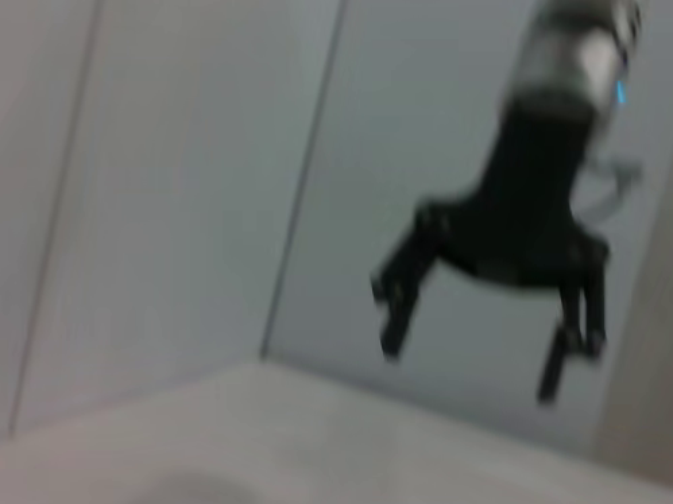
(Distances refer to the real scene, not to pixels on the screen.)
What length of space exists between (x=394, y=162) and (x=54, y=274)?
42.9 centimetres

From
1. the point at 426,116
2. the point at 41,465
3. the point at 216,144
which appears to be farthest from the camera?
the point at 426,116

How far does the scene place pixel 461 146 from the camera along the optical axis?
0.88 metres

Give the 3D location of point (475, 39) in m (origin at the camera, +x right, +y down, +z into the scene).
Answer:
(0.149, -0.229, 0.877)

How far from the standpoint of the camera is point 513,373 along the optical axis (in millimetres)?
900

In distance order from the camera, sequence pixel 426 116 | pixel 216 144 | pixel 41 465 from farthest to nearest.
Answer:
pixel 426 116
pixel 216 144
pixel 41 465

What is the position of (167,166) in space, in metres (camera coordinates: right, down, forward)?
(-0.136, -0.070, 0.670)

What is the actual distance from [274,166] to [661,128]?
0.40 m

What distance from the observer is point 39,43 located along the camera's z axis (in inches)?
20.11

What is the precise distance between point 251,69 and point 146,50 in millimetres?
155

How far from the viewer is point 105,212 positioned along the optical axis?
2.020 ft

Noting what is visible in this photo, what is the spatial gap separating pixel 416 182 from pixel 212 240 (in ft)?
0.82

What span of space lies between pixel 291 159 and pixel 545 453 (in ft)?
1.41

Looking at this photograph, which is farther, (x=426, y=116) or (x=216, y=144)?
(x=426, y=116)

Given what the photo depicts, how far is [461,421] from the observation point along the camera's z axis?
3.085ft

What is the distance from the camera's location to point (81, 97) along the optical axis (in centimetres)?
55.8

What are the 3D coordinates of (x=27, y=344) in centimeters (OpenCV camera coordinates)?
(-21.3, 6.4, 58.1)

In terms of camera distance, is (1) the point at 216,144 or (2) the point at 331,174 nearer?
(1) the point at 216,144

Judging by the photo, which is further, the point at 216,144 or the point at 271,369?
the point at 271,369

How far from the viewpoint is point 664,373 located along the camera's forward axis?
139.9 cm

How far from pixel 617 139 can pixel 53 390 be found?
59.5 cm

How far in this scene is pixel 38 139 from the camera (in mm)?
532

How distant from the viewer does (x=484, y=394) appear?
0.91 m
